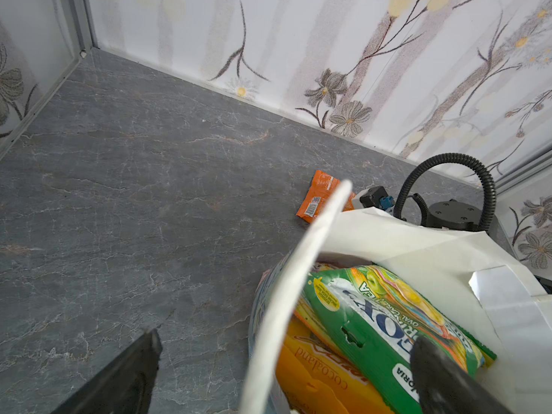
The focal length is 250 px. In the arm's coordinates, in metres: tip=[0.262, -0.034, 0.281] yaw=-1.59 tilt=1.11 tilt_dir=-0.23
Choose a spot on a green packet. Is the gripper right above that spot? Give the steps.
Green packet: pixel (375, 315)
Spot straight below the gripper: (194, 375)
Error right in the picture ~ 0.103 m
Error up in the picture ~ 0.030 m
Picture right, in the arm's axes = (cos(yaw), sin(yaw)) = (cos(-1.59), sin(-1.59)) = (-0.019, -1.000)
Picture up, in the arm's axes = (-sin(yaw), cos(yaw)) = (1.000, -0.019)
Move = error right * picture right + error up * picture up = 0.103 * (-0.019, -1.000) + 0.030 * (1.000, -0.019) = (0.028, -0.104) m
Goal = tip + move = (0.262, -0.034) + (0.028, -0.104) = (0.290, -0.138) m
Length of the move = sqrt(0.028**2 + (-0.104)**2) = 0.108 m
Lined up (within 0.02 m)? 0.108 >= 0.02, so no
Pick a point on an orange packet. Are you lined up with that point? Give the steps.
Orange packet: pixel (325, 183)
Spot straight below the gripper: (194, 375)
Error right in the picture ~ 0.198 m
Error up in the picture ~ 0.307 m
Picture right, in the arm's axes = (cos(yaw), sin(yaw)) = (cos(-1.59), sin(-1.59)) = (-0.019, -1.000)
Picture up, in the arm's axes = (-sin(yaw), cos(yaw)) = (1.000, -0.019)
Move = error right * picture right + error up * picture up = 0.198 * (-0.019, -1.000) + 0.307 * (1.000, -0.019) = (0.303, -0.204) m
Goal = tip + move = (0.262, -0.034) + (0.303, -0.204) = (0.565, -0.238) m
Length of the move = sqrt(0.303**2 + (-0.204)**2) = 0.365 m
Lined up (within 0.02 m)? 0.365 >= 0.02, so no
